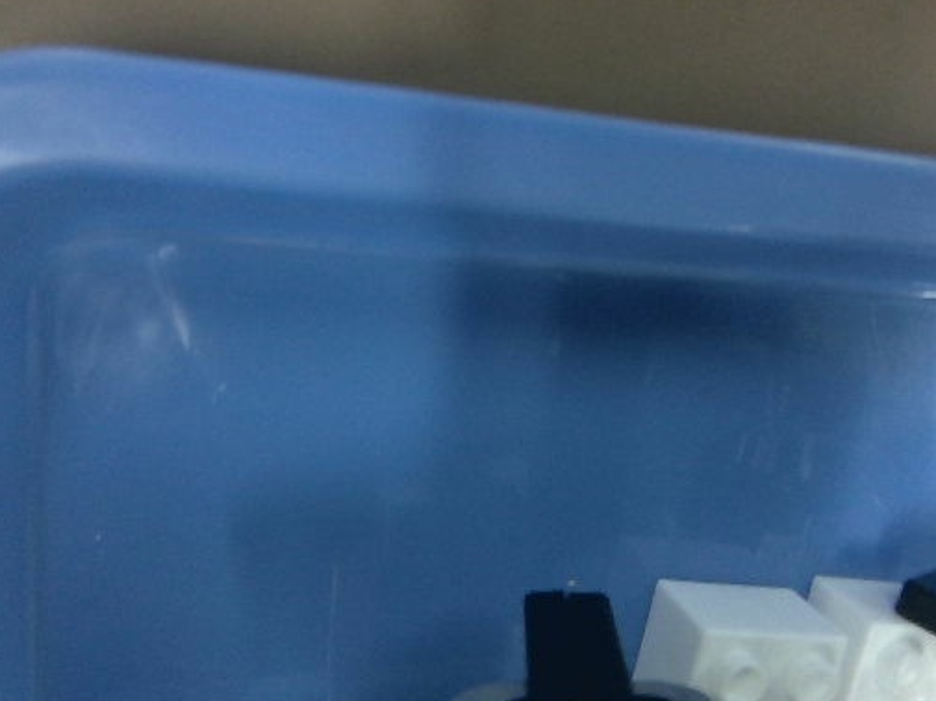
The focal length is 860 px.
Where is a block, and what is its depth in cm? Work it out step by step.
Position in the image: (749, 646)
Endpoints: (643, 636), (839, 687)
Span in pixels = √((839 − 643)² + (687 − 636)²) = 203 px
Physical span ≈ 3.8 cm
Depth = focal length × physical span ÷ span in pixels = 860 × 3.8 ÷ 203 = 16.1 cm
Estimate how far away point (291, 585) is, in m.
0.153
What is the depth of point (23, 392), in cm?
13.0
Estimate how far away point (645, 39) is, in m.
0.150
